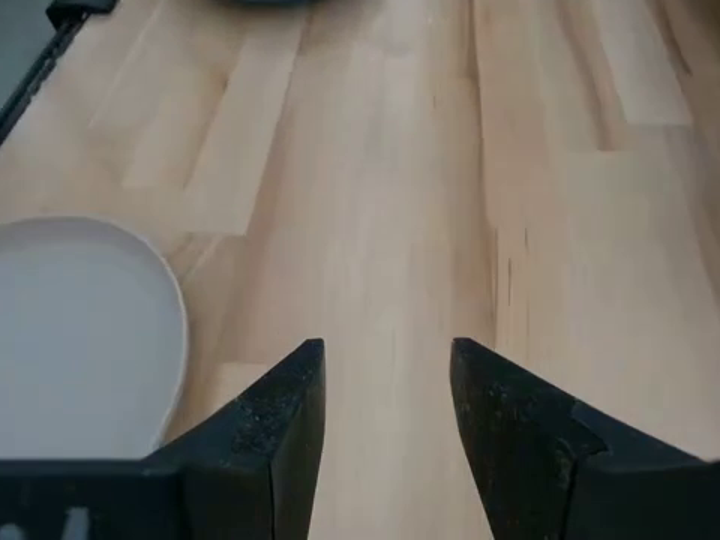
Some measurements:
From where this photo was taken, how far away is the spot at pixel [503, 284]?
Roughly 256 millimeters from the viewpoint.
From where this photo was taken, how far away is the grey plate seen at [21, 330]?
Roughly 247 millimeters from the viewpoint.
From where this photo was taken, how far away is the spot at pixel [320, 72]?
Roughly 360 millimeters from the viewpoint.
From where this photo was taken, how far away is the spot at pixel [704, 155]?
Roughly 301 millimeters from the viewpoint.
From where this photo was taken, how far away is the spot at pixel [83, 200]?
Roughly 300 millimeters from the viewpoint.
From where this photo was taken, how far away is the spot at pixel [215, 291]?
Roughly 260 millimeters from the viewpoint.
